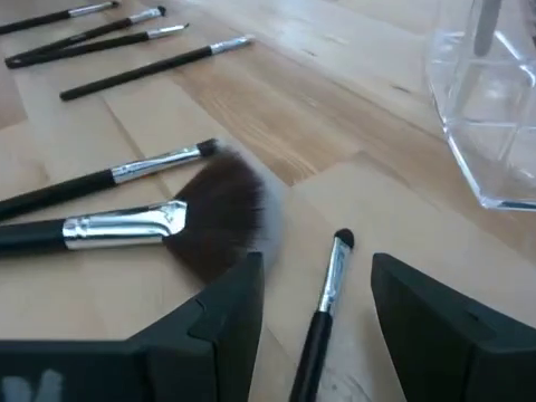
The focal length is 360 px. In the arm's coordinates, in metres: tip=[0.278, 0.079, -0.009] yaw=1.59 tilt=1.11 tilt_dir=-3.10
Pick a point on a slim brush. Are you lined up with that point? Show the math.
Slim brush: pixel (324, 293)
Going straight down, the gripper lands at: (316, 290)
Gap right in the picture ≈ 0.002 m
Gap up in the picture ≈ -0.001 m
Picture right, in the arm's axes = (cos(yaw), sin(yaw)) = (cos(1.59), sin(1.59)) = (-0.019, 1.000)
Picture up, in the arm's axes = (-sin(yaw), cos(yaw)) = (-1.000, -0.019)
Move = gap right · picture right + gap up · picture up = 0.002 · (-0.019, 1.000) + (-0.001) · (-1.000, -0.019) = (0.001, 0.002) m
New position = tip + move = (0.278, 0.079) + (0.001, 0.002) = (0.279, 0.081) m
Distance to move = √(0.001² + 0.002²) = 0.002 m
Lined up (within 0.02 m)? 0.002 < 0.02, so yes
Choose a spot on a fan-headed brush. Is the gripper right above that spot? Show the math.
Fan-headed brush: pixel (126, 228)
Going straight down, the gripper lands at: (316, 290)
Gap right in the picture ≈ -0.070 m
Gap up in the picture ≈ 0.023 m
Picture right, in the arm's axes = (cos(yaw), sin(yaw)) = (cos(1.59), sin(1.59)) = (-0.019, 1.000)
Picture up, in the arm's axes = (-sin(yaw), cos(yaw)) = (-1.000, -0.019)
Move = gap right · picture right + gap up · picture up = -0.070 · (-0.019, 1.000) + 0.023 · (-1.000, -0.019) = (-0.022, -0.070) m
New position = tip + move = (0.278, 0.079) + (-0.022, -0.070) = (0.256, 0.009) m
Distance to move = √((-0.022)² + (-0.070)²) = 0.073 m
Lined up (within 0.02 m)? 0.073 ≥ 0.02, so no
